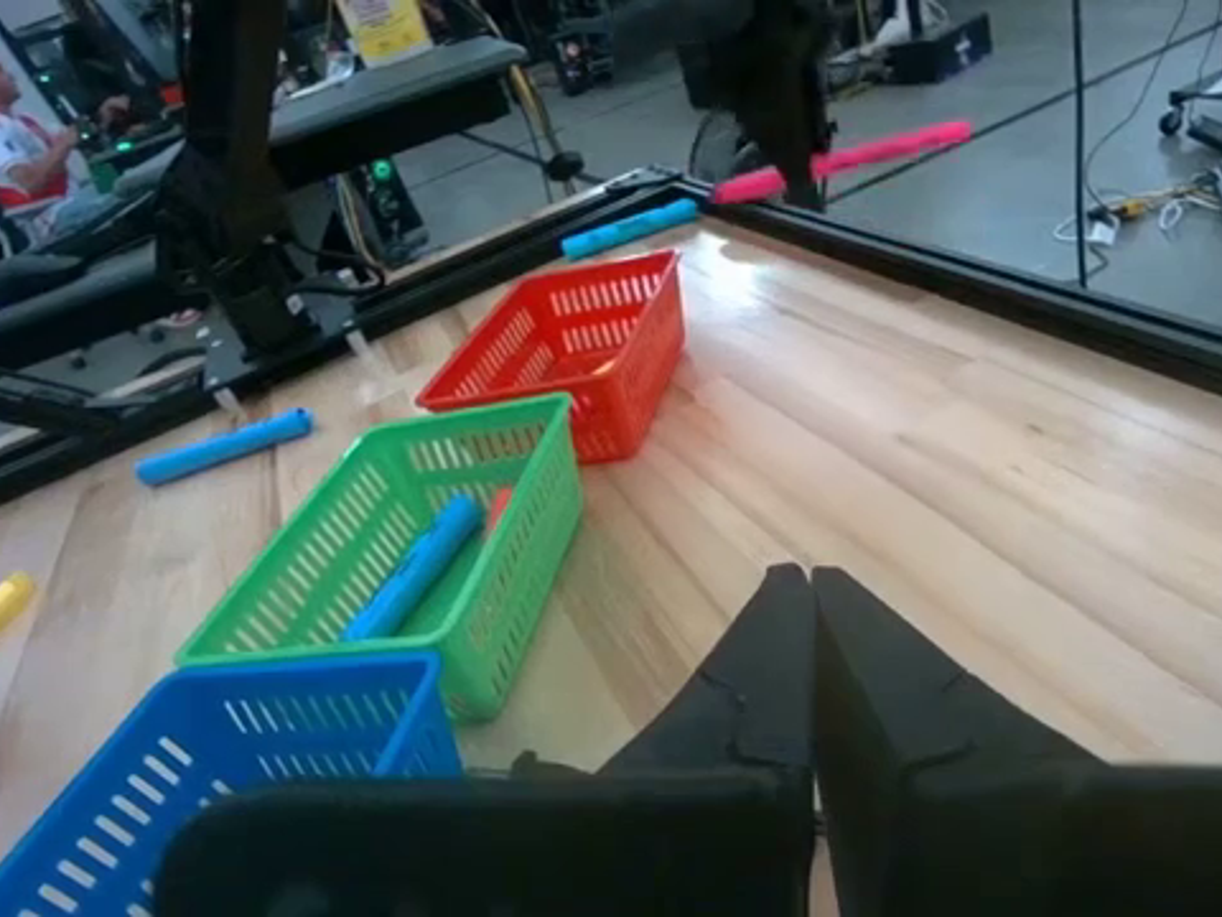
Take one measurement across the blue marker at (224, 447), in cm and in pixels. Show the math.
Actual size ≈ 12.4 cm
Edge pixels: (138, 476), (312, 418)
Size in the image = √((312 - 138)² + (476 - 418)²) = 183 px
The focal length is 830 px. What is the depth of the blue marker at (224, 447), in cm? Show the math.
Depth = focal length × actual size / size in the image = 830 × 12.4 / 183 = 56.2 cm
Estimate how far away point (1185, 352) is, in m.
0.365
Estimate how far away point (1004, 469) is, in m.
0.346
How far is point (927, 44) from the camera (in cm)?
444.2
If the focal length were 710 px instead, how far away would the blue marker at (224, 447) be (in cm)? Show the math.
Depth = focal length × actual size / size in the image = 710 × 12.4 / 183 = 48.1 cm
